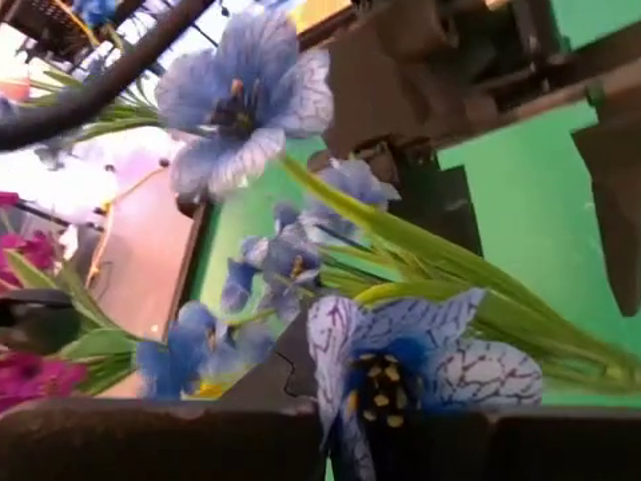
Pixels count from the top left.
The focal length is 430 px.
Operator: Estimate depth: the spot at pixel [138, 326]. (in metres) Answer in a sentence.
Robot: The camera's distance to the spot at pixel [138, 326] comes out to 2.296 m.
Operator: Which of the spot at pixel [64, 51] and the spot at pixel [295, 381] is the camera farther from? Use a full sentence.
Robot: Between the spot at pixel [64, 51] and the spot at pixel [295, 381], the one lying at greater depth is the spot at pixel [64, 51].
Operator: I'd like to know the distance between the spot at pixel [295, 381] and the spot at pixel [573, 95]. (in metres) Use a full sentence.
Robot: The segment joining the spot at pixel [295, 381] and the spot at pixel [573, 95] has a length of 0.142 m.
